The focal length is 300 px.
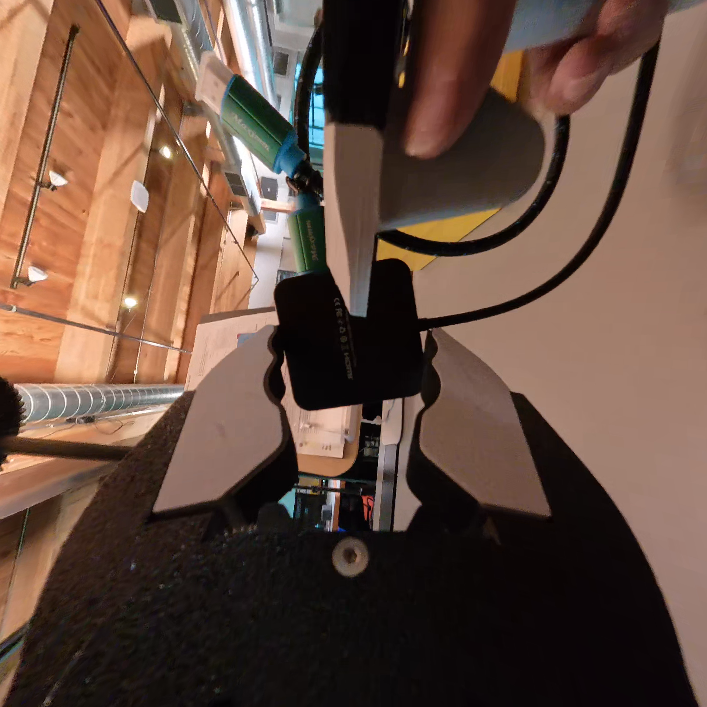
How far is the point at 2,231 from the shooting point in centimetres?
228.9

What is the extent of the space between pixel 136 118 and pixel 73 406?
123.00 inches

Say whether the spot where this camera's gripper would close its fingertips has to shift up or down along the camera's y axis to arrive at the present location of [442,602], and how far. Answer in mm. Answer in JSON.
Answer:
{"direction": "down", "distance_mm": 48}

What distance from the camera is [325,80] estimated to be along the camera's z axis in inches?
2.67

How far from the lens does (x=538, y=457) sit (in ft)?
0.228

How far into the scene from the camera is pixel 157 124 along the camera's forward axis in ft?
12.799

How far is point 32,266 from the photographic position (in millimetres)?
2556

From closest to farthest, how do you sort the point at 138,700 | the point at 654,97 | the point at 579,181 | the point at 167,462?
the point at 138,700
the point at 167,462
the point at 654,97
the point at 579,181

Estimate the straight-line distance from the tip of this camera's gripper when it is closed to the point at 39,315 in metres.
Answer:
2.953

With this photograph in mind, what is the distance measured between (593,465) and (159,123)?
5.606m

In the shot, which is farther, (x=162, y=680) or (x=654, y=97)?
(x=654, y=97)

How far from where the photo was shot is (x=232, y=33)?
191.19 inches

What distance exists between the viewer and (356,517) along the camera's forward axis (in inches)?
75.80

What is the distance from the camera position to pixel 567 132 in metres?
0.117

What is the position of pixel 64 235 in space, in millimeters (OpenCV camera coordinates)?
(-2742, -1117, 2816)

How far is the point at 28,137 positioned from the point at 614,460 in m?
3.973

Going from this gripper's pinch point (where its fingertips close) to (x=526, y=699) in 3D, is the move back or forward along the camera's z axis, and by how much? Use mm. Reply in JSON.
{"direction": "back", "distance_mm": 107}

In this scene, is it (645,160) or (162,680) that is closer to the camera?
(162,680)

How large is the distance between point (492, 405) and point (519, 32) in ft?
0.359

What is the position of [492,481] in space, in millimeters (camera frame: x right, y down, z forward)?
(30, 28, 64)

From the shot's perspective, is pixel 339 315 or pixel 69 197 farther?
pixel 69 197

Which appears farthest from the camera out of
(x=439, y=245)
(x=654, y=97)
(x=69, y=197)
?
(x=69, y=197)

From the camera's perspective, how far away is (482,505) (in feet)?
0.198

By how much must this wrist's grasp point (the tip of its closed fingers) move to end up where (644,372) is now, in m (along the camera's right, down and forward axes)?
(0.143, 0.020, 0.002)

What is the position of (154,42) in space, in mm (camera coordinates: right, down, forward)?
(-2225, -3474, 3309)

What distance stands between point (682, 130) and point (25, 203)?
3.829 metres

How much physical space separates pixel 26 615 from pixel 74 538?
455.4 centimetres
